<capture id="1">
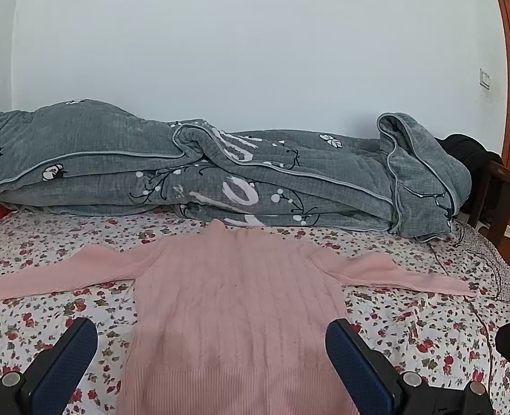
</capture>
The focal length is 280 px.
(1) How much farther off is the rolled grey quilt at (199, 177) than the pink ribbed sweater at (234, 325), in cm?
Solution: 31.2
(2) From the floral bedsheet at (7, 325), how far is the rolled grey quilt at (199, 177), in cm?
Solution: 53.9
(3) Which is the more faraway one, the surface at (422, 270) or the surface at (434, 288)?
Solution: surface at (422, 270)
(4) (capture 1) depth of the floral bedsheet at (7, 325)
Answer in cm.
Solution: 27.0
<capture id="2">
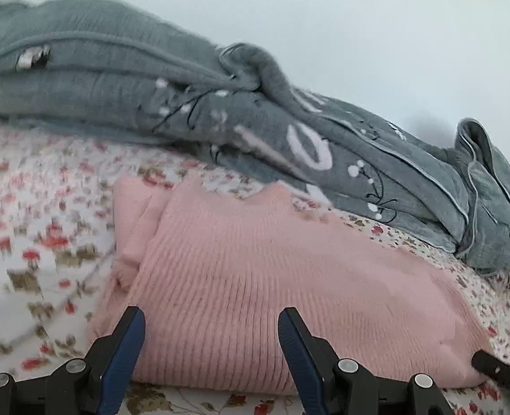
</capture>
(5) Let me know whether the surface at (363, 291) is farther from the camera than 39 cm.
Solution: nope
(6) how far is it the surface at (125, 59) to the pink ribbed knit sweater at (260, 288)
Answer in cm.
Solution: 41.4
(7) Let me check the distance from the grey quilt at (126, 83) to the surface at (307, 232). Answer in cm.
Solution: 35.6
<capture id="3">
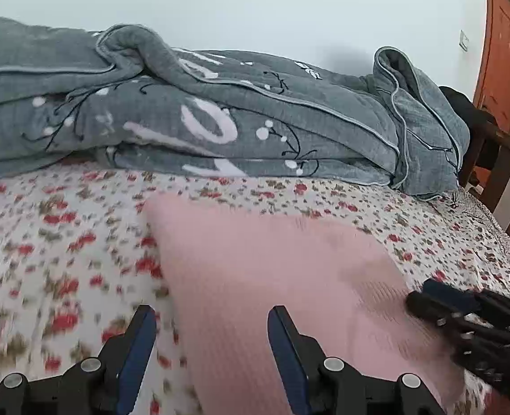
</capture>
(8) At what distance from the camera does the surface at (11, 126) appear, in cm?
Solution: 26.2
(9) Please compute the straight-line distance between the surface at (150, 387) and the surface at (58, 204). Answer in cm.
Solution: 26.7
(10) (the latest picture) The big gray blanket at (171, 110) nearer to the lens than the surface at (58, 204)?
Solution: nope
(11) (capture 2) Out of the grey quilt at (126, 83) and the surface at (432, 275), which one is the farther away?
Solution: grey quilt at (126, 83)
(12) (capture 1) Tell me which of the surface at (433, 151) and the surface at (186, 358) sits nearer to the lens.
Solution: surface at (186, 358)
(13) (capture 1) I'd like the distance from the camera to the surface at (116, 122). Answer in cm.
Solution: 68.2
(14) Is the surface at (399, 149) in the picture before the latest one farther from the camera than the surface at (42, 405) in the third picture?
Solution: yep
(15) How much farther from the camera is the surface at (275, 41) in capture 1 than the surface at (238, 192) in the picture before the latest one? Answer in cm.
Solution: 47.9
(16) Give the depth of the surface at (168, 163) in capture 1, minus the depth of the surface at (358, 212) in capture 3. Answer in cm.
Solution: 23.9
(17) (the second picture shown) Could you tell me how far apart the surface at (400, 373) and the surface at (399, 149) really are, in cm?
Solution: 47.8
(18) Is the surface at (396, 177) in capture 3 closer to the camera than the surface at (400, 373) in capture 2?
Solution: nope
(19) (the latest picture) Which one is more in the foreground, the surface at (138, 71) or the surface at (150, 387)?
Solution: surface at (150, 387)
